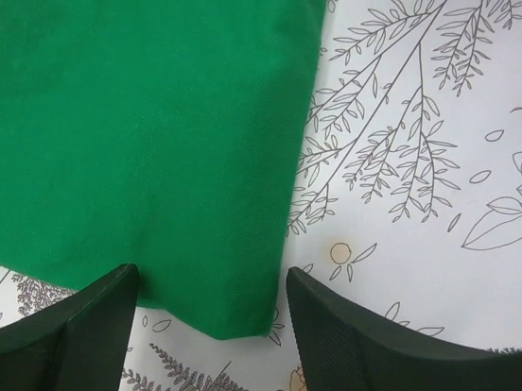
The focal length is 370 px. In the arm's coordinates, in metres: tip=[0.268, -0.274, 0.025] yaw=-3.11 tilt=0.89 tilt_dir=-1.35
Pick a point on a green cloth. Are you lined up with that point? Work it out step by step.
Green cloth: pixel (99, 134)
Spot straight below the gripper: (209, 274)
Gap right in the image: about -0.044 m
Gap up in the image: about 0.056 m
Image right, in the arm's axes = (cos(yaw), sin(yaw)) = (cos(-3.11), sin(-3.11)) = (-1.000, -0.032)
Image up, in the arm's axes = (-sin(yaw), cos(yaw)) = (0.032, -1.000)
Move = gap right * image right + gap up * image up = -0.044 * (-1.000, -0.032) + 0.056 * (0.032, -1.000) = (0.046, -0.055) m
New position = tip + move = (0.268, -0.274) + (0.046, -0.055) = (0.314, -0.329) m
Distance to move = sqrt(0.046^2 + (-0.055)^2) = 0.072 m
Lined up (within 0.02 m)? 0.072 >= 0.02, so no
